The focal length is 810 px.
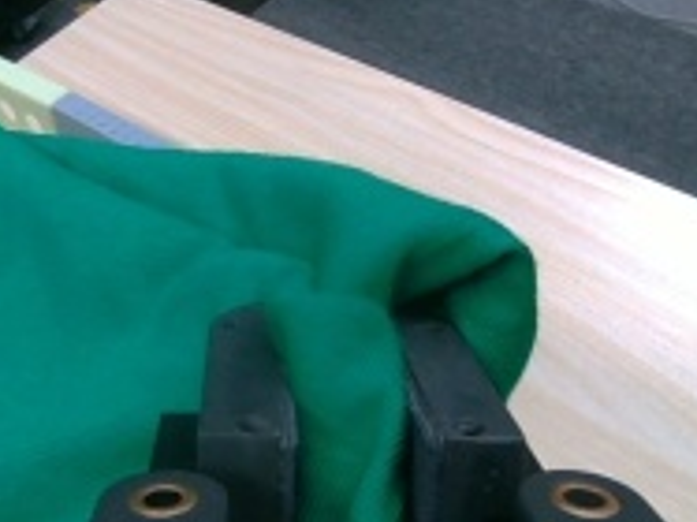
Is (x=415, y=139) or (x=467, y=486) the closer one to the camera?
(x=467, y=486)

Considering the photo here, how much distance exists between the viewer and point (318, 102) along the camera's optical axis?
407mm

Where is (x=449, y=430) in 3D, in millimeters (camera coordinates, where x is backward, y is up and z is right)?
(-75, -16, 9)

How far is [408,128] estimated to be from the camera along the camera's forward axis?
39.4 centimetres

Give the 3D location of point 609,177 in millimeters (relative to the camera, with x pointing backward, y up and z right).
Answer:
(-371, 36, 111)

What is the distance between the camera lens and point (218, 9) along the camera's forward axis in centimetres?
46.0

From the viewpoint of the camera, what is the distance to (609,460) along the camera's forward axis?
0.938 feet

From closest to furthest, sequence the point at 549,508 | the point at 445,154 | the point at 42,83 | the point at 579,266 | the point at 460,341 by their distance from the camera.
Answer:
the point at 549,508, the point at 460,341, the point at 42,83, the point at 579,266, the point at 445,154

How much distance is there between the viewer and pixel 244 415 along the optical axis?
0.249ft

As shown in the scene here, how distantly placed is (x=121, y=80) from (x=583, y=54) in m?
1.228

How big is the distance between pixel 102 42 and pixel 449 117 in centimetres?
19.6

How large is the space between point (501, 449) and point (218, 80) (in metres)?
0.373

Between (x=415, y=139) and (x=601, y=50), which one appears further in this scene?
(x=601, y=50)

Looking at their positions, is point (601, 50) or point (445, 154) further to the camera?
point (601, 50)

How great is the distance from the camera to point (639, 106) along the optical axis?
141.3 centimetres

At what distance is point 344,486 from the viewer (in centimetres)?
7.8

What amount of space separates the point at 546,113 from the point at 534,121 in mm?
28

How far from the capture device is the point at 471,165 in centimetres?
37.7

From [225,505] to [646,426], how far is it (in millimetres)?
257

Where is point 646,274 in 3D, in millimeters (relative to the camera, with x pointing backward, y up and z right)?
(-337, -6, 116)

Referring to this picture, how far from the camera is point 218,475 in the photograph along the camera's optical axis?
0.238ft

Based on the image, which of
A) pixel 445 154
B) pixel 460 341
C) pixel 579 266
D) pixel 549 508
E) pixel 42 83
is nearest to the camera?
pixel 549 508
